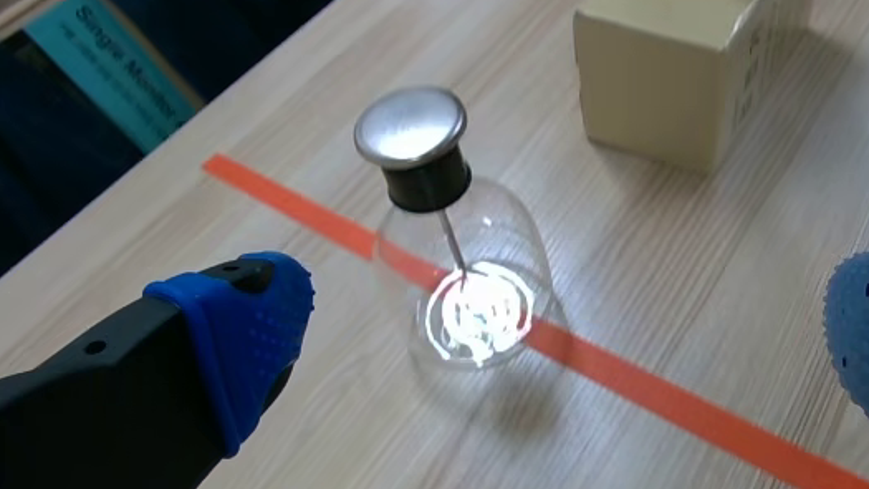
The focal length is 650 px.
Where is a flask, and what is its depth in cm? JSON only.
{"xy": [459, 256], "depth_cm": 32.1}
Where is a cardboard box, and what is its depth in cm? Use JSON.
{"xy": [684, 33], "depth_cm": 35.9}
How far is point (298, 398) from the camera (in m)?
0.386
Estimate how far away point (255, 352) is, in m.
0.097
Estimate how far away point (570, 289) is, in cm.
39.7
